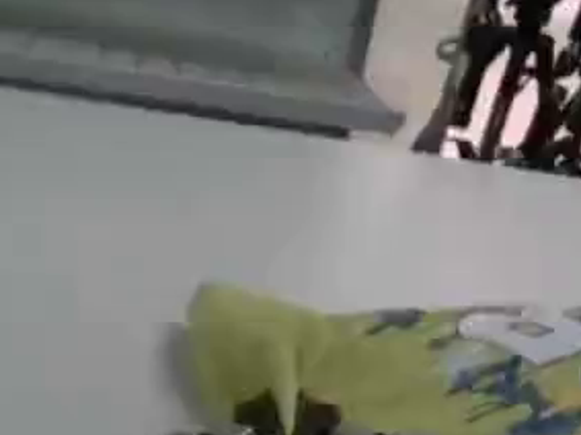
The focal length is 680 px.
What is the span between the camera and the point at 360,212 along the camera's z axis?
0.46 m

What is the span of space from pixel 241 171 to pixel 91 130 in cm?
12.1

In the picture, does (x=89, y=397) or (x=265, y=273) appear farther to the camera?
(x=265, y=273)

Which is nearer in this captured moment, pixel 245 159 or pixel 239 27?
pixel 245 159

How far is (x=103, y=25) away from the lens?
1250mm

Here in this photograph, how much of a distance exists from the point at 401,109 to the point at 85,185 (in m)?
0.76

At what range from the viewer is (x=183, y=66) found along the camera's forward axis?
3.621 ft

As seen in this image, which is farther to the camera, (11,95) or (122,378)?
(11,95)

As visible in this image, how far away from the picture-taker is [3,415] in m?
0.21

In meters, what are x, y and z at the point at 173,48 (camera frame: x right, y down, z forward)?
(-0.209, -0.297, 1.195)

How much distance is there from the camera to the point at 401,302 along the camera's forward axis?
0.35 metres

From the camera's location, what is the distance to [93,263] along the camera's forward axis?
0.32 metres

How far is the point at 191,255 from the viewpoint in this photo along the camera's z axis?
1.141 ft

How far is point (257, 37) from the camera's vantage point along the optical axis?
53.64 inches

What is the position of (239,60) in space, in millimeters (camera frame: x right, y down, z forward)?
(-94, -279, 1219)

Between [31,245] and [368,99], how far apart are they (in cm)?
90.0

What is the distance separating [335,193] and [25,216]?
22.2 cm

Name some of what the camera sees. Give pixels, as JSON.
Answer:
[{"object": "shirt", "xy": [549, 417]}]
